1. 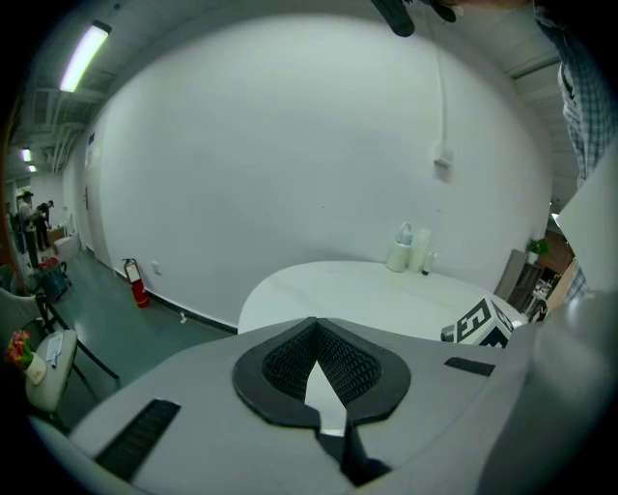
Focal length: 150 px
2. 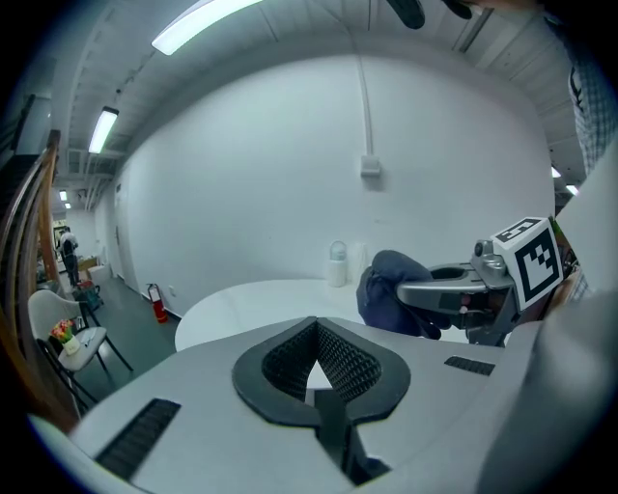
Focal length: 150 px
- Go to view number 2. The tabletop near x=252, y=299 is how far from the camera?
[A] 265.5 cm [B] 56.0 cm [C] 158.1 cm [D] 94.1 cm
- [B]
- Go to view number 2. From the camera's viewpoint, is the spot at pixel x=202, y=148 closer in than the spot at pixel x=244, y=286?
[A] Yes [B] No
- [B]
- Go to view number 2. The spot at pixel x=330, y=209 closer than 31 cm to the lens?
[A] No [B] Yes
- [A]
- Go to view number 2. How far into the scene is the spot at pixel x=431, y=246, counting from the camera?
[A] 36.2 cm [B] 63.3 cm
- [B]
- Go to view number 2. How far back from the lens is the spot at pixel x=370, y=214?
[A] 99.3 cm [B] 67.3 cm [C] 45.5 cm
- [B]
